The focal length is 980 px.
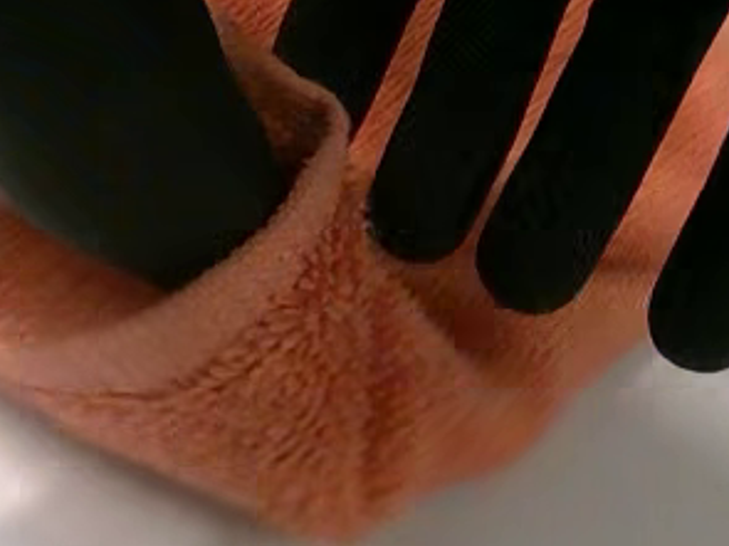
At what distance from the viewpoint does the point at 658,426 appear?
0.562 ft

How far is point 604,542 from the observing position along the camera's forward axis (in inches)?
5.68

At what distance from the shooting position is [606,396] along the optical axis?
0.171m

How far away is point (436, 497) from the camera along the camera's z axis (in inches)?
5.53

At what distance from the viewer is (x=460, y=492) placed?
0.469 feet

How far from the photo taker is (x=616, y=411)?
171 millimetres

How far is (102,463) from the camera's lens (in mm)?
136

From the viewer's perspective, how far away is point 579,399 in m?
0.167
